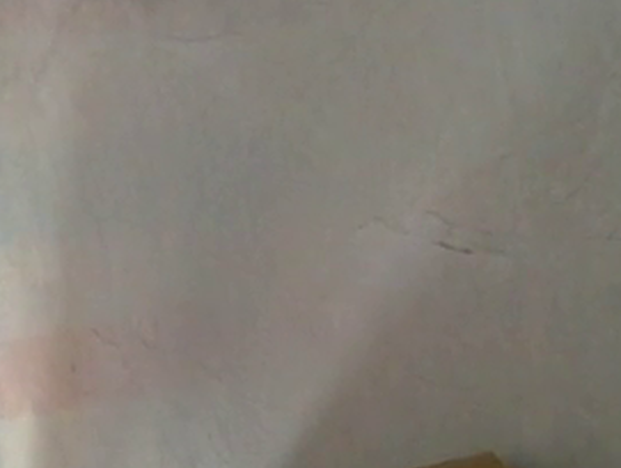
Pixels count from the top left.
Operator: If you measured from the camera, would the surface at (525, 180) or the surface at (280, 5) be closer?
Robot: the surface at (525, 180)
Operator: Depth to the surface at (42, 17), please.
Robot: 34.3 cm
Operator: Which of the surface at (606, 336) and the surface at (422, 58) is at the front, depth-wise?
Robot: the surface at (606, 336)
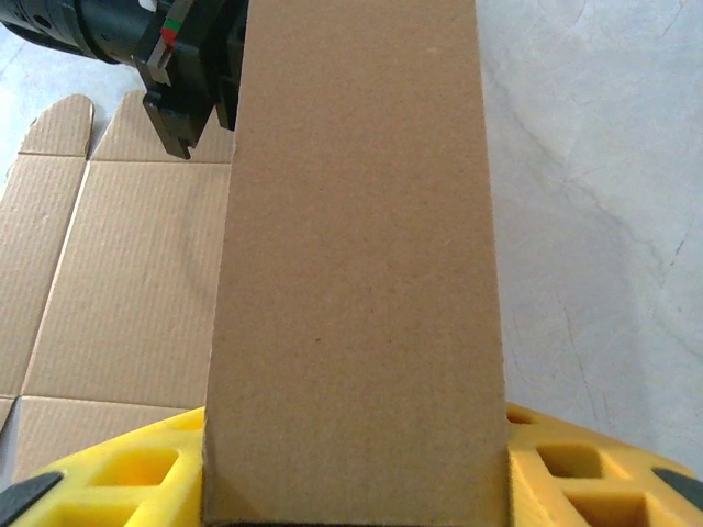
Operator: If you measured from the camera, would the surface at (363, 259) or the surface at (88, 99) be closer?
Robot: the surface at (363, 259)
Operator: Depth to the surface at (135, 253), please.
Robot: 24.9 cm
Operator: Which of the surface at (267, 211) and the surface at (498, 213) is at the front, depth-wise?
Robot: the surface at (267, 211)
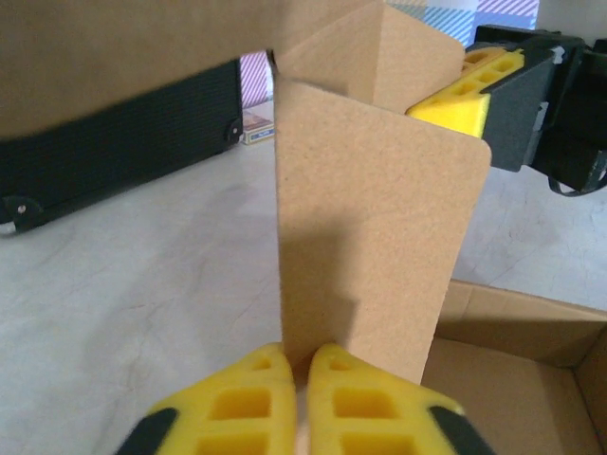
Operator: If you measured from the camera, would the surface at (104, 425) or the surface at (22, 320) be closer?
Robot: the surface at (104, 425)
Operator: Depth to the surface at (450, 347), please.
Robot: 24.4 cm
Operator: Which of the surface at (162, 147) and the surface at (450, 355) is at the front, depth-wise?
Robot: the surface at (450, 355)
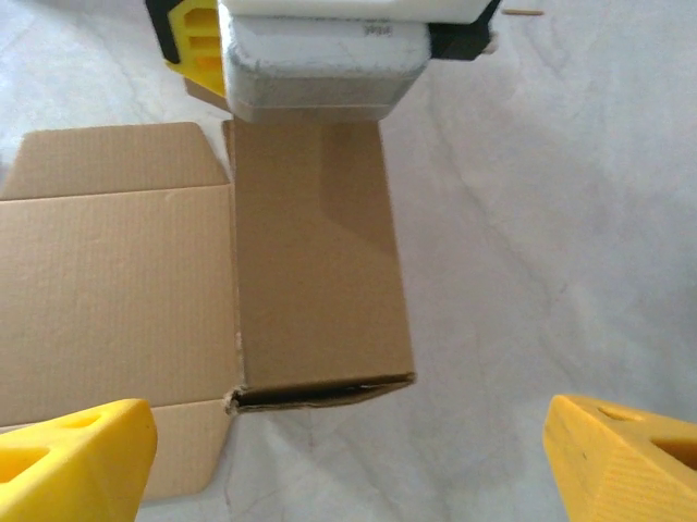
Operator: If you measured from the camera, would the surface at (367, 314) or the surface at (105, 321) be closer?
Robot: the surface at (367, 314)
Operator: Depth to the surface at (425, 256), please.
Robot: 29.6 cm
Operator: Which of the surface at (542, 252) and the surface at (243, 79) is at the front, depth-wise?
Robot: the surface at (243, 79)
